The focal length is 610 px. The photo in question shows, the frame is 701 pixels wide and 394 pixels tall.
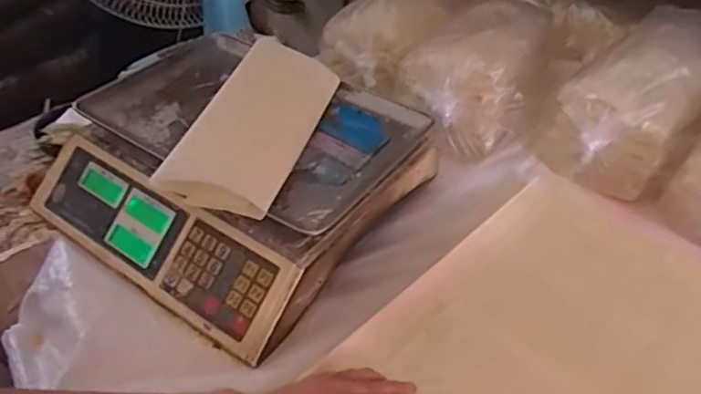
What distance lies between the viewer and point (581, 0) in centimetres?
102.4

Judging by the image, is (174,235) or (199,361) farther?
(174,235)

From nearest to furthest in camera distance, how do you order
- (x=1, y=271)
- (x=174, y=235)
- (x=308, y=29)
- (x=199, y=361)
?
(x=199, y=361)
(x=174, y=235)
(x=1, y=271)
(x=308, y=29)

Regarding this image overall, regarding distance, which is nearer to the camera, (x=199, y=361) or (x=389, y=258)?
(x=199, y=361)

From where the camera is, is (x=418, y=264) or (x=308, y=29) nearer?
(x=418, y=264)

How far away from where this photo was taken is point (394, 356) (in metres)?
0.534

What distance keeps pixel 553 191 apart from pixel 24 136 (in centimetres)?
75.9

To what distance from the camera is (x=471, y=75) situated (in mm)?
707

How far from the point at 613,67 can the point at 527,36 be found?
0.120m

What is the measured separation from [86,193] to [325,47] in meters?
0.382

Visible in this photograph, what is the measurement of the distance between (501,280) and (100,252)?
15.81 inches

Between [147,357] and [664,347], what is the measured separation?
448 millimetres

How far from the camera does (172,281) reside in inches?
22.73

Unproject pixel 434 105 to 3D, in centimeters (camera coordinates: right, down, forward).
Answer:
(9.9, -10.9, 72.1)

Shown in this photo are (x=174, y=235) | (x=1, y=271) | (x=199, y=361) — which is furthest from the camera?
(x=1, y=271)

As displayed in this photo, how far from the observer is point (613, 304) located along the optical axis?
56.8 cm

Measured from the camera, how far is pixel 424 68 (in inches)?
29.44

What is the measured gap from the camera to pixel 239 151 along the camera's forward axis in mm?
551

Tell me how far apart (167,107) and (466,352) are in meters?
0.410

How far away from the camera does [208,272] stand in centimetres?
56.8

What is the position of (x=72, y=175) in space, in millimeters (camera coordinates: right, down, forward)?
(-294, -23, 643)

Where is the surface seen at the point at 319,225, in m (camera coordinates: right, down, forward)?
(-0.029, 0.026, 0.556)

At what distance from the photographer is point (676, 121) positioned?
2.172ft
